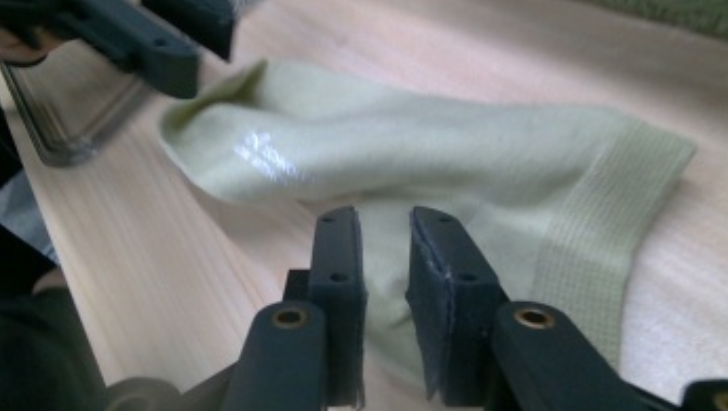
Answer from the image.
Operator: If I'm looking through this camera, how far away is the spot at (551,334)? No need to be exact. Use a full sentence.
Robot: In this image, the depth of the spot at (551,334) is roughly 6 centimeters.
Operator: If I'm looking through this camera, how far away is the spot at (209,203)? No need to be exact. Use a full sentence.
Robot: In this image, the depth of the spot at (209,203) is roughly 17 centimeters.
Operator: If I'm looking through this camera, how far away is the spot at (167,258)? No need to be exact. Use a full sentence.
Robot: In this image, the depth of the spot at (167,258) is roughly 17 centimeters.
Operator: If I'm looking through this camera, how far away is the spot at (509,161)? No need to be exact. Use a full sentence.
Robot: In this image, the depth of the spot at (509,161) is roughly 11 centimeters.
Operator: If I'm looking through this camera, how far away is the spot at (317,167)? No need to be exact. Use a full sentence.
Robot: In this image, the depth of the spot at (317,167) is roughly 13 centimeters.
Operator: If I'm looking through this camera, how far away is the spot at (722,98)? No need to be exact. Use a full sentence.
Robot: In this image, the depth of the spot at (722,98) is roughly 12 centimeters.
